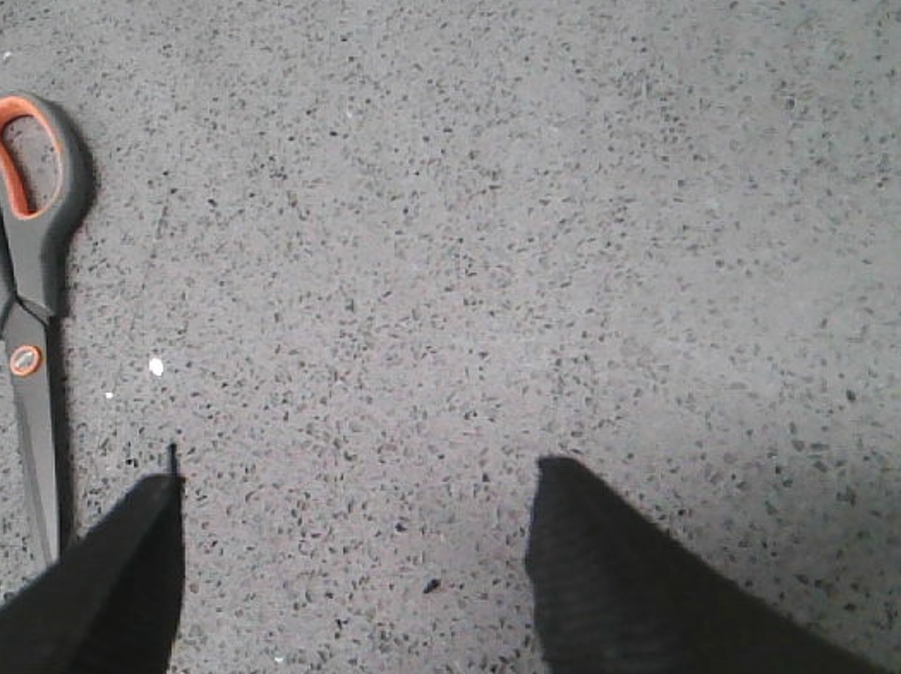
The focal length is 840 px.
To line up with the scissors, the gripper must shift left.
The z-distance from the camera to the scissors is thirty-one centimetres.
